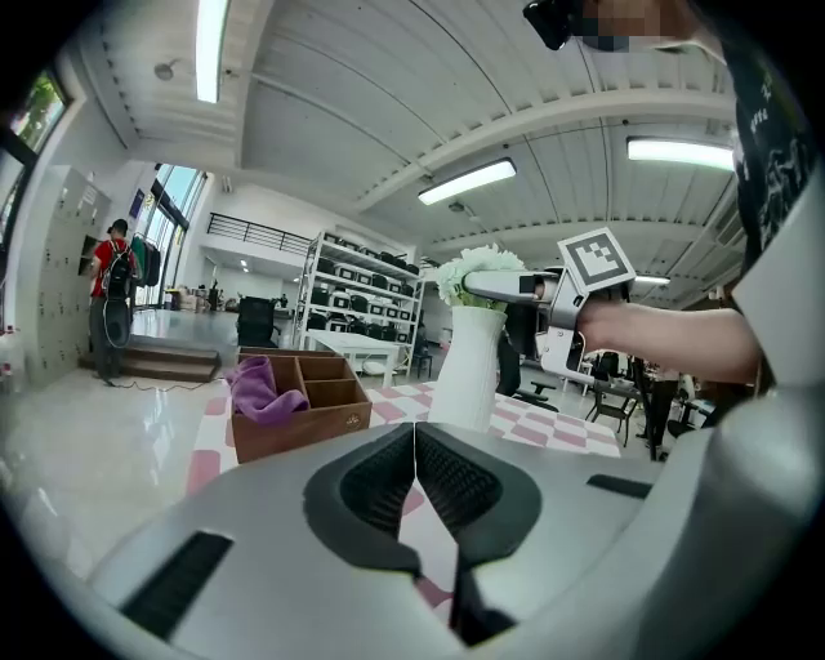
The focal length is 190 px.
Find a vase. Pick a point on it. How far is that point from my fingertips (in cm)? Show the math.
Where the fingertips would meet: pixel (424, 418), depth ≈ 11.0 cm
Vase: pixel (465, 388), depth ≈ 23.5 cm
Ahead = object depth - fingertip depth = 23.5 - 11.0 = 12.5 cm
Right of the fingertips ≈ 6.1 cm
Down from the fingertips ≈ 2.2 cm
Straight-line distance = √(ahead² + right² + down²) = √(12.5² + 6.1² + 2.2²) = 14.1 cm
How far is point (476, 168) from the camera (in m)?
1.511
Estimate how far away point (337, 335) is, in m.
1.856
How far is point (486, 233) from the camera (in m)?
3.299
